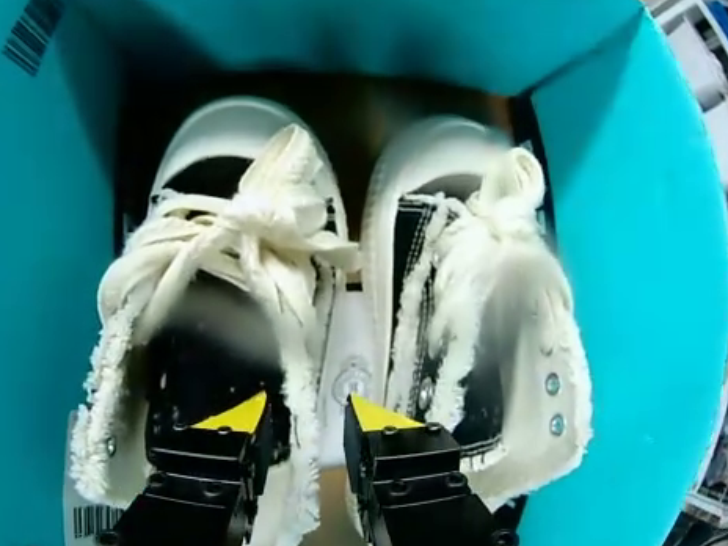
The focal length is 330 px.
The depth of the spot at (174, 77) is 0.156 m.
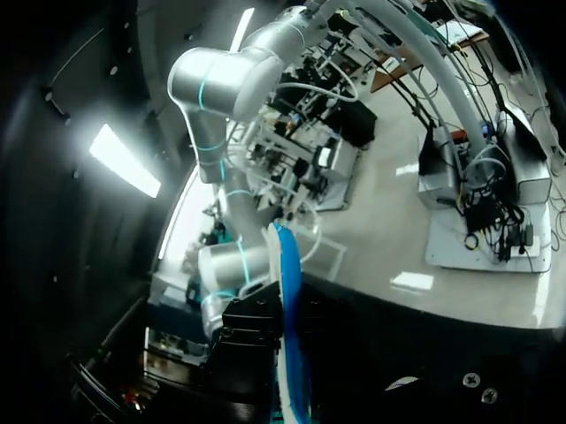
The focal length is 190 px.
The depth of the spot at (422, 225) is 0.982 m.
